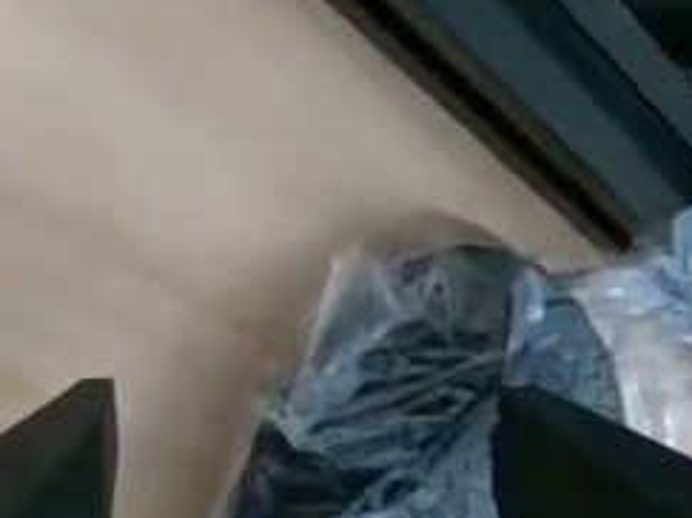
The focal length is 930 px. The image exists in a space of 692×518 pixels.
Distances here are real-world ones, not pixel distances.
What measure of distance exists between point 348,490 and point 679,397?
0.200ft

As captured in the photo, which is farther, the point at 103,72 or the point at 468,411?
the point at 468,411

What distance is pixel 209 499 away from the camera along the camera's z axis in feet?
0.46

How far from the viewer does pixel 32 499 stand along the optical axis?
0.07 metres

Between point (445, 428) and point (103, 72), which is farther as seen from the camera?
point (445, 428)

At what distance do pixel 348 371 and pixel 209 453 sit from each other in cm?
2.4

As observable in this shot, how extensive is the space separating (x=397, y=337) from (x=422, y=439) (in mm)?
16

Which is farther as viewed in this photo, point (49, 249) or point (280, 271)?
point (280, 271)

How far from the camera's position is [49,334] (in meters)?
0.12

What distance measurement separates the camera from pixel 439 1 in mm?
133

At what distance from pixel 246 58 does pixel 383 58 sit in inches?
0.92

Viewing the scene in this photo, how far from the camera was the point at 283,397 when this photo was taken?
13.8cm

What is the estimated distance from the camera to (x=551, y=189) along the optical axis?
16.4cm

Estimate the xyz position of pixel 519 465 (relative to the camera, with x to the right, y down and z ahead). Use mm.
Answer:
(18, 22, 101)

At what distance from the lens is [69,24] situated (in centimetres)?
11.1

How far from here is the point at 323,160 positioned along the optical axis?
13.7 cm

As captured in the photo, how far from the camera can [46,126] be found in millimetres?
112

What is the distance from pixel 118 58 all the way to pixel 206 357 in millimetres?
45

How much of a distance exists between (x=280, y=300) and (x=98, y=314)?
0.097ft

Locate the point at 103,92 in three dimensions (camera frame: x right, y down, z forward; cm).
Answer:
(-3.2, -2.2, 11.6)

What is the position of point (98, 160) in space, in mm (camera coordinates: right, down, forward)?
(-33, -13, 117)
